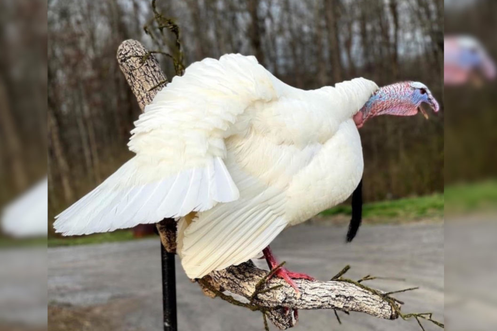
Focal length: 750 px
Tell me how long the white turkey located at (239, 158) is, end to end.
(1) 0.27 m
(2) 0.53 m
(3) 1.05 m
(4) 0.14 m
3
